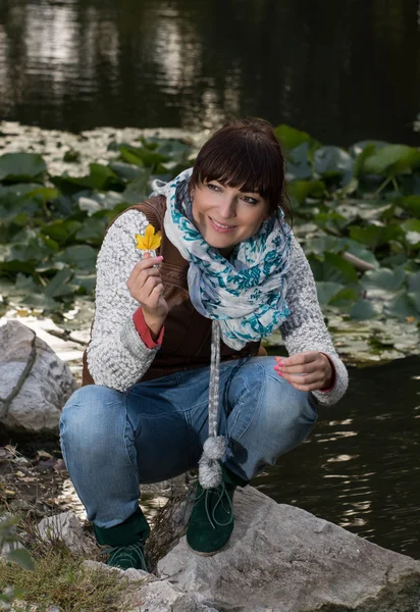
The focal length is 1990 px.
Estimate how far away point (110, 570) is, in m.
3.81
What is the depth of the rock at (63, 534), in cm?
429.0
